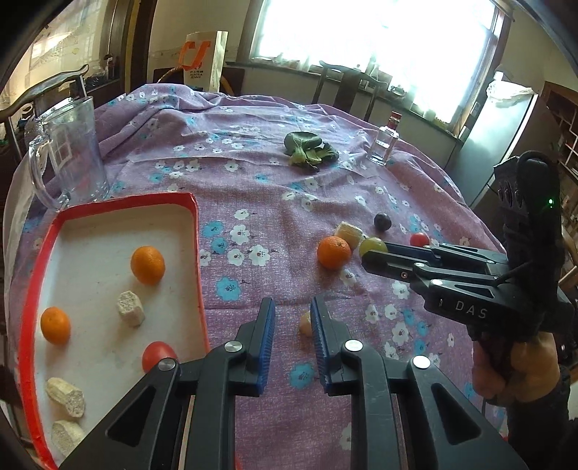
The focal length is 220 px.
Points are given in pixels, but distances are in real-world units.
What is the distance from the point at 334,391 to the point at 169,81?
200.2cm

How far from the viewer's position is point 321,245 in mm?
237

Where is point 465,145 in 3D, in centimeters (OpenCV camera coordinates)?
(136.9, -80.6, 122.1)

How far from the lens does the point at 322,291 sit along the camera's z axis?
8.78 inches

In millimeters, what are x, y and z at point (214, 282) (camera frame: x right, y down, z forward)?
(-76, 33, 202)

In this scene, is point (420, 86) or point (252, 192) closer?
point (252, 192)

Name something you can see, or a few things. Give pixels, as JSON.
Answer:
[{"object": "small glass bottle", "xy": [384, 143]}, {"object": "tomato", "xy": [156, 355]}, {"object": "clear jug", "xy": [72, 144]}, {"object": "red-rimmed tray", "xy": [193, 253]}]

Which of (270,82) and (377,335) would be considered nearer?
(377,335)

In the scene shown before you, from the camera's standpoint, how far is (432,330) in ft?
0.718

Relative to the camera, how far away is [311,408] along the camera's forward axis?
146mm

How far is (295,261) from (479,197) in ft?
5.003

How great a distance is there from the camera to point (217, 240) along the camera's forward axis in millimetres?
233

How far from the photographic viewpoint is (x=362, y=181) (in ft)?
1.333

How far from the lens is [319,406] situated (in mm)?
149

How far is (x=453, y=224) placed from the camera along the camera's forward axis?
1.181ft

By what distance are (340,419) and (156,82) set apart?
2160mm

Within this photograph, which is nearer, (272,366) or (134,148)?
(272,366)

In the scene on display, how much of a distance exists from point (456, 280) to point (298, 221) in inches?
7.69
